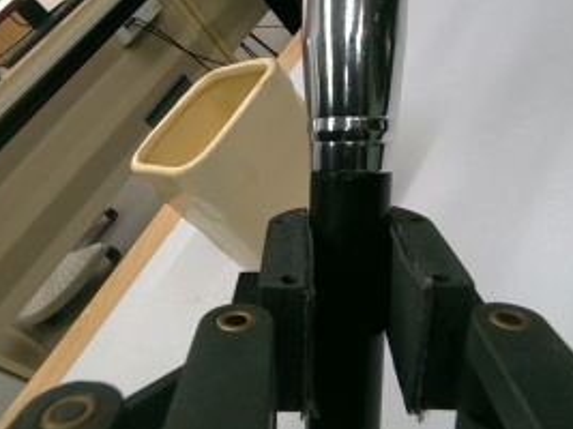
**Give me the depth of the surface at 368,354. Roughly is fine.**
About 9 cm.

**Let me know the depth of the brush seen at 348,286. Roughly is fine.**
About 9 cm.

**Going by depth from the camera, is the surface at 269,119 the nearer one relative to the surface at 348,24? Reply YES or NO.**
NO.

